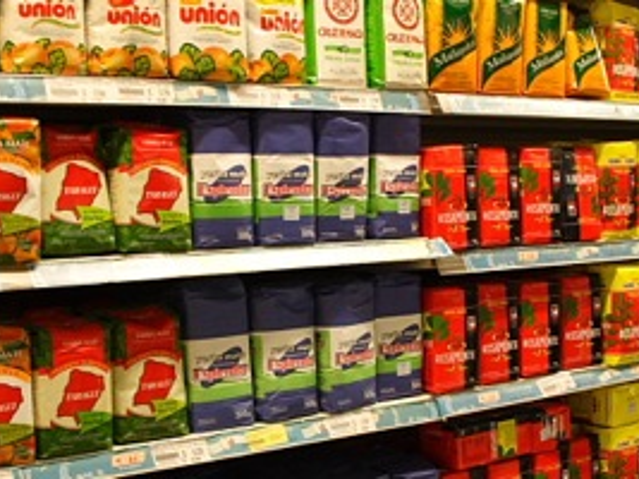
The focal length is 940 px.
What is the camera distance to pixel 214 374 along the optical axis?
1.78 metres

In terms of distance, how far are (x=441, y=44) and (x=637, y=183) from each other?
2.32 ft

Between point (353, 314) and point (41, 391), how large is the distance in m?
0.64

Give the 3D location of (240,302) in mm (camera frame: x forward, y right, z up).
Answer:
(1804, -152, -122)

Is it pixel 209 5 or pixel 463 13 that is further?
pixel 463 13

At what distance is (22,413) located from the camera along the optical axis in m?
1.58

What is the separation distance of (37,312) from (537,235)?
1133mm

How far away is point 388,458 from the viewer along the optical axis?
6.82ft

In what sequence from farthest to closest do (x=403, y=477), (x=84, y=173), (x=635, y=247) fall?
(x=635, y=247), (x=403, y=477), (x=84, y=173)

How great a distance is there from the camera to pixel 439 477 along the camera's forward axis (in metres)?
2.05

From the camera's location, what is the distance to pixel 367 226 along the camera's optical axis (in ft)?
6.45

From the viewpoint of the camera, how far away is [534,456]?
222cm

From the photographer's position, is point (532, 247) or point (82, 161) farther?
point (532, 247)

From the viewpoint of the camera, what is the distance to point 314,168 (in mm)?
1873

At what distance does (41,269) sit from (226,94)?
1.49 ft

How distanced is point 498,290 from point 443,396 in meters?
0.28

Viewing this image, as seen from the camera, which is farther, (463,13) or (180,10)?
(463,13)

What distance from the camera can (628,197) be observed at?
2343 mm

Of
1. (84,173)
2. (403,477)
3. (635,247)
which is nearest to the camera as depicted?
(84,173)

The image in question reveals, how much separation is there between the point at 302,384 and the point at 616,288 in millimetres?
890

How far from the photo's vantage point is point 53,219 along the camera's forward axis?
5.25 ft

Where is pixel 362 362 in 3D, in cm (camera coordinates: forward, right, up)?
(195, 9, -26)

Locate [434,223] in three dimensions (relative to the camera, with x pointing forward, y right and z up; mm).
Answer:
(2036, 250, 34)
